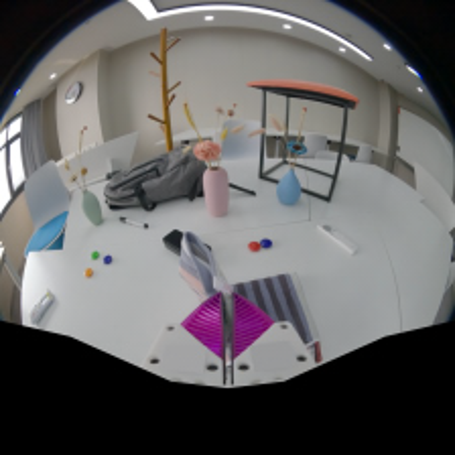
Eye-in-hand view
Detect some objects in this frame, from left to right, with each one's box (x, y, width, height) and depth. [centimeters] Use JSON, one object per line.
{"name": "green vase", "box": [81, 189, 23, 36], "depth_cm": 49.5}
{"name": "gray backpack", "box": [104, 148, 103, 63], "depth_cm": 60.1}
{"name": "wooden coat rack", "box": [148, 28, 33, 124], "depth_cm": 94.5}
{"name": "pink vase", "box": [203, 167, 27, 50], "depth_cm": 50.7}
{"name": "red ball", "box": [248, 242, 12, 10], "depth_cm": 44.1}
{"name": "blue ball", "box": [260, 238, 12, 10], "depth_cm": 44.8}
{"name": "blue vase", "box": [276, 167, 25, 38], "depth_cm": 57.1}

